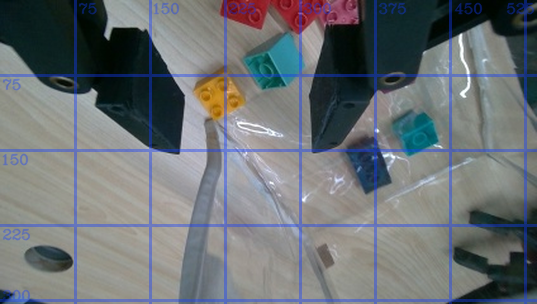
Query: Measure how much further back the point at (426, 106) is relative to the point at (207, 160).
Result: by 0.092 m
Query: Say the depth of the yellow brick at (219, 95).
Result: That's 0.222 m.
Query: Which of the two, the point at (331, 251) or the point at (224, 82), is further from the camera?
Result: The point at (331, 251) is farther.
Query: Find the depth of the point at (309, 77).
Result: 0.243 m or so.
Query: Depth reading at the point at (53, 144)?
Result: The point at (53, 144) sits about 0.249 m away.
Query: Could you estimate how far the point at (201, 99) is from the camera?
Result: Close to 0.219 m.
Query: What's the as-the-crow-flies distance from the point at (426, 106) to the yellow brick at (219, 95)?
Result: Close to 0.202 m.
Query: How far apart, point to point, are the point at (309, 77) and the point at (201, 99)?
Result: Around 0.096 m, point to point.
